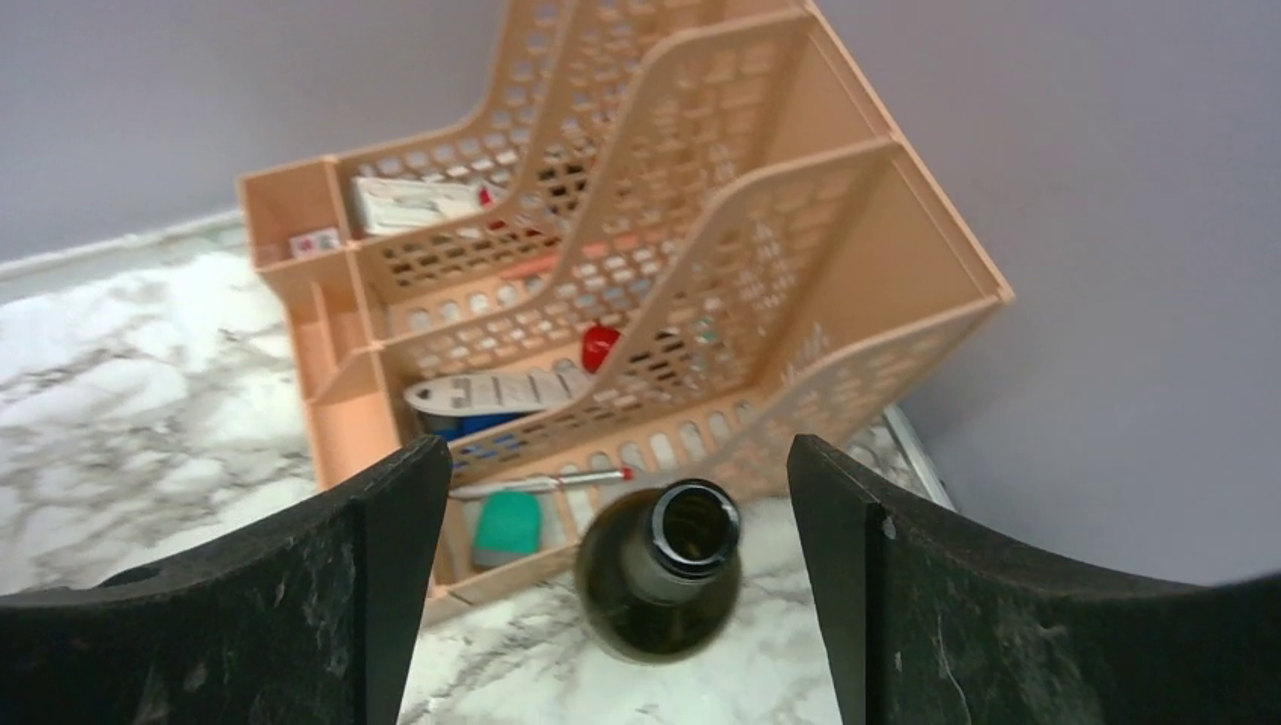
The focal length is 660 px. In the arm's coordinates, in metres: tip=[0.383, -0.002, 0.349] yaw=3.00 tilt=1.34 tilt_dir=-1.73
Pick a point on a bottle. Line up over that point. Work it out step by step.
Bottle: pixel (656, 567)
Spot straight below the gripper: (616, 550)
Offset right in the image ≈ 0.011 m
Offset up in the image ≈ -0.017 m
Image right, in the arm's axes = (cos(yaw), sin(yaw)) = (cos(3.00), sin(3.00)) = (-0.990, 0.141)
Image up, in the arm's axes = (-sin(yaw), cos(yaw)) = (-0.141, -0.990)
Move = offset right * image right + offset up * image up = 0.011 * (-0.990, 0.141) + (-0.017) * (-0.141, -0.990) = (-0.008, 0.018) m
Target = tip + move = (0.383, -0.002) + (-0.008, 0.018) = (0.375, 0.016) m
Length of the move = sqrt((-0.008)^2 + 0.018^2) = 0.01970 m
Lined up already (within 0.02 m)? 0.01970 < 0.02, so yes
